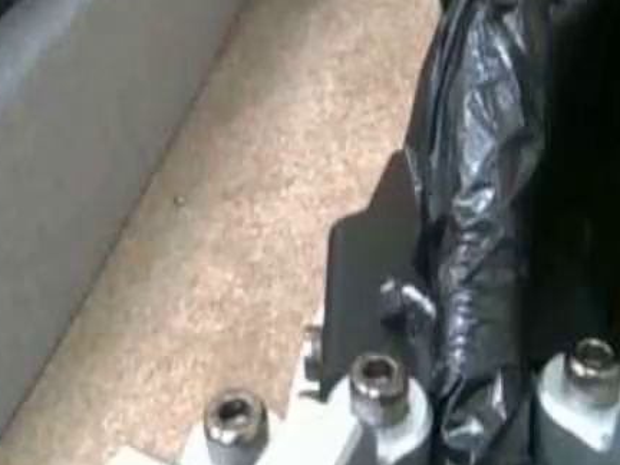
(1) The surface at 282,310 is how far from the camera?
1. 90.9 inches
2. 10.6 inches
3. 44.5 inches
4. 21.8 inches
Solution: 4
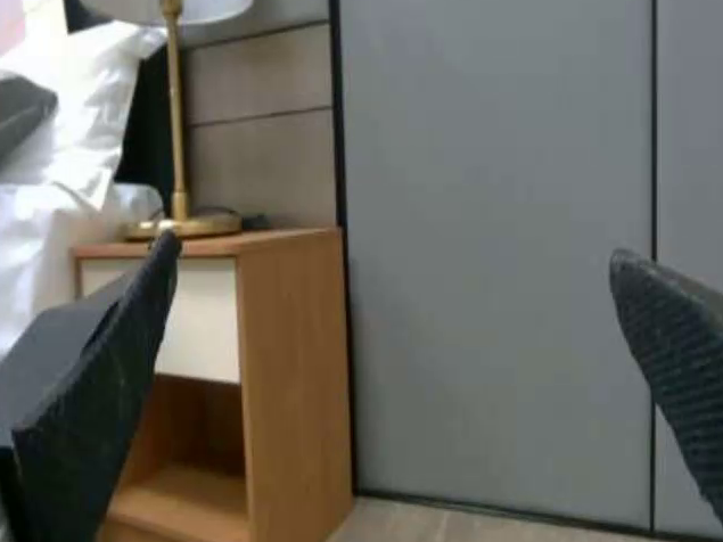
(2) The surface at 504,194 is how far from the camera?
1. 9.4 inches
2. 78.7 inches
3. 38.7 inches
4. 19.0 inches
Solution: 3
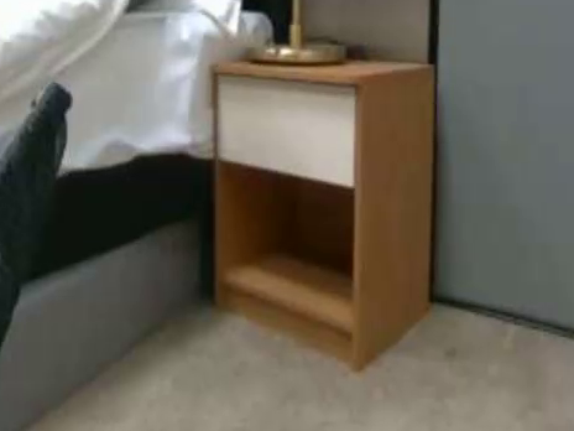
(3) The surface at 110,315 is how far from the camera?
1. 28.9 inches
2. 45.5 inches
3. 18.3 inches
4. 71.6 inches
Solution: 2
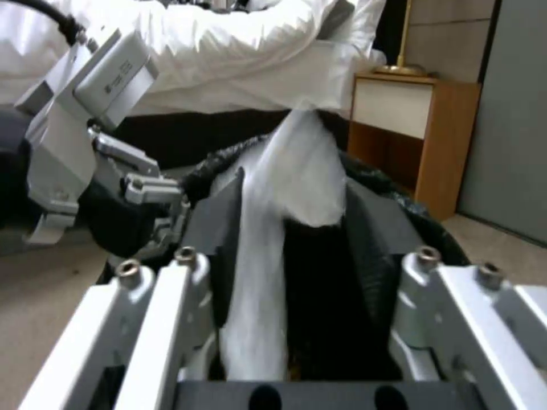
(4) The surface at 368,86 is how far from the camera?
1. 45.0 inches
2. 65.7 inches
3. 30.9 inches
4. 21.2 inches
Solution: 1
